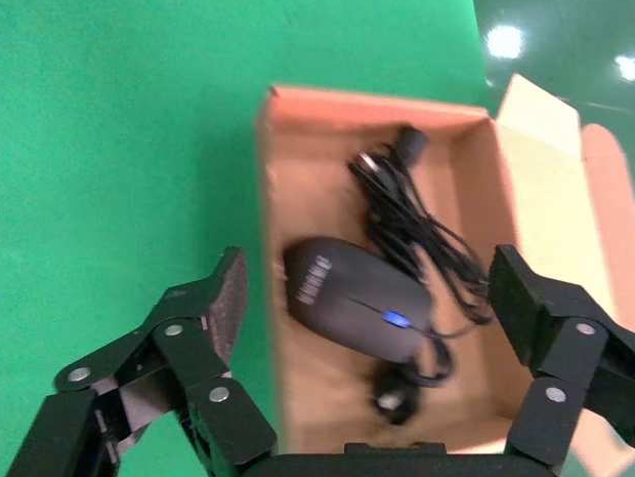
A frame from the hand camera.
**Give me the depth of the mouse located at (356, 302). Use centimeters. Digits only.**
28.5

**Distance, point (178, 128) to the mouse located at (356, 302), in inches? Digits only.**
6.6

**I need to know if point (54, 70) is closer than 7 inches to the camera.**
No.

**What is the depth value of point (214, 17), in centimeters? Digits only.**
34.1

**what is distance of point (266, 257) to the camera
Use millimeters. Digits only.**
298

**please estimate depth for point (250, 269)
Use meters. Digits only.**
0.302

